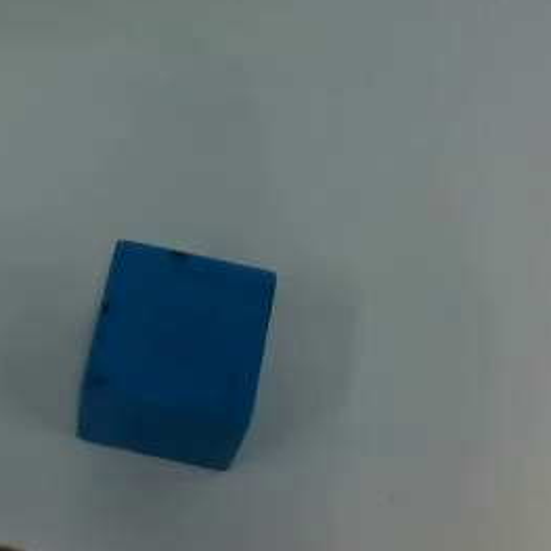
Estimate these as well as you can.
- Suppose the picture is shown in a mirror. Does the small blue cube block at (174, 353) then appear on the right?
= yes
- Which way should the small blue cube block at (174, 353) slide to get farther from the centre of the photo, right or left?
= left
